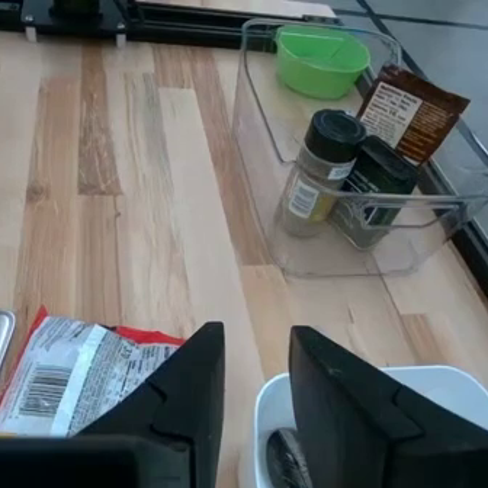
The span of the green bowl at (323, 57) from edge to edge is 4.2 inches.
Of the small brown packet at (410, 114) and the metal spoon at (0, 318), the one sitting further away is the small brown packet.
